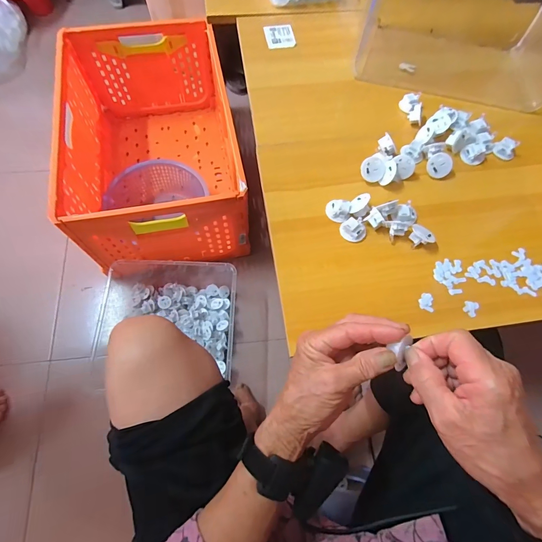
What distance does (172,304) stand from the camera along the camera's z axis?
83.5cm

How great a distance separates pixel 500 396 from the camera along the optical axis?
224 mm

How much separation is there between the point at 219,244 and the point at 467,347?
0.68m

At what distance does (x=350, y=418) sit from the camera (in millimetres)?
641

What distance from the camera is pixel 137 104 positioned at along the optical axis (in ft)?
3.60

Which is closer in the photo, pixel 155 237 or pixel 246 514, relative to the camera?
pixel 246 514

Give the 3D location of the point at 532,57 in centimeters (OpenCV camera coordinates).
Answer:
(44.0, -35.9, 55.2)

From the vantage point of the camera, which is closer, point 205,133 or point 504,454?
point 504,454

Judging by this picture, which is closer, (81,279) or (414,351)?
(414,351)

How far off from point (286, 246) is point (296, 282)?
48 millimetres

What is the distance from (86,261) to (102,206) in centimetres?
16.0

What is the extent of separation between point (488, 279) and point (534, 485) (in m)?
0.25

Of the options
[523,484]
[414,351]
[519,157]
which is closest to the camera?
[523,484]

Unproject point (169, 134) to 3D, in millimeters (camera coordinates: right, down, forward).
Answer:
(-345, -463, 1109)

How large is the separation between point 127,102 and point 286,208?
0.94 m

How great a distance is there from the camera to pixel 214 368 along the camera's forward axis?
1.361 ft

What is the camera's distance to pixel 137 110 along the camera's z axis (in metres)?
1.11

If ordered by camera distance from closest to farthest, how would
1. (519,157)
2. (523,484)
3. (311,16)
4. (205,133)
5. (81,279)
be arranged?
(523,484), (519,157), (311,16), (81,279), (205,133)

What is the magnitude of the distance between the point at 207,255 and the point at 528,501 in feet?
2.52

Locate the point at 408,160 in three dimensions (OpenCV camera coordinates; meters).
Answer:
(0.187, -0.150, 0.446)

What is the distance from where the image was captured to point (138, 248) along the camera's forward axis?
2.588 feet

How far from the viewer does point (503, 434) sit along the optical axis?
222mm

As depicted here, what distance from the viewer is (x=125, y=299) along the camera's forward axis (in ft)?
2.73
